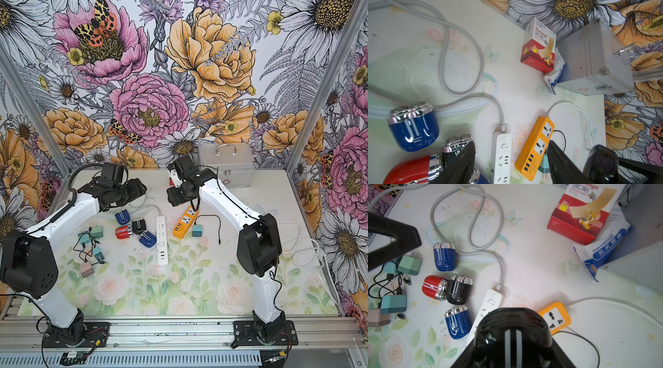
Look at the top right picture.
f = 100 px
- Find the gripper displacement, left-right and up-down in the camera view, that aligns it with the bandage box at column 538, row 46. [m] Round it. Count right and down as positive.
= +0.08, -0.06
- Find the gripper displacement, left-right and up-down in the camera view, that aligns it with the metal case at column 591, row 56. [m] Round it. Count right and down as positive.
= +0.23, -0.03
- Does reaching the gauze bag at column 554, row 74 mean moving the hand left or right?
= right
